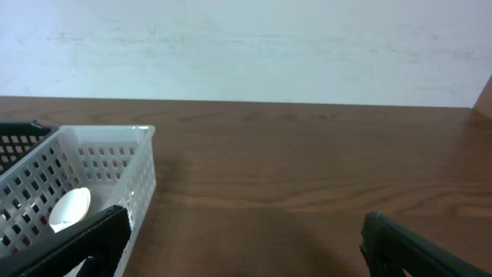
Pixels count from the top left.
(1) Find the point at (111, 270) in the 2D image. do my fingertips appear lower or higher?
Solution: higher
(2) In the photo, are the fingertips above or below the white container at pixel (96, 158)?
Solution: below
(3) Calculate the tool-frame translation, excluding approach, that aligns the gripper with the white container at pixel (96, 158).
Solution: left by 199 mm, down by 92 mm
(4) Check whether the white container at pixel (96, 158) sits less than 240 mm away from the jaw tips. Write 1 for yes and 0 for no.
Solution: 0
